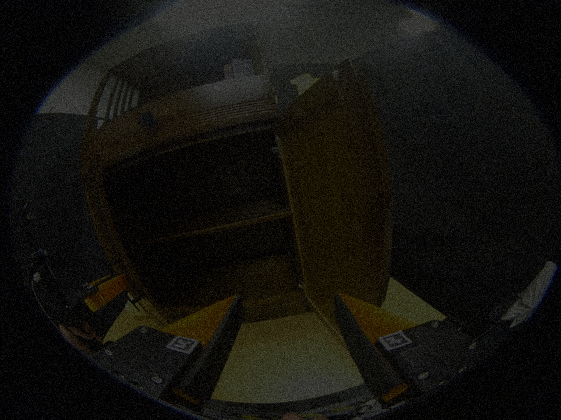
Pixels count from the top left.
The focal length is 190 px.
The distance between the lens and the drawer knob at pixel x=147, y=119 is 25.7 cm.
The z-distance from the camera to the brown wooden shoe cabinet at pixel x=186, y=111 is 29.0 cm.
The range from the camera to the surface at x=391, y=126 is 67.5 cm.
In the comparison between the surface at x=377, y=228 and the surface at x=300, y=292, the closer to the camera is the surface at x=377, y=228.
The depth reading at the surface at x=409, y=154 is 62.3 cm.
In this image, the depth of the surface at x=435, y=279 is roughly 53.5 cm.
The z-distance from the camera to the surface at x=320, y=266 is 31.3 cm.
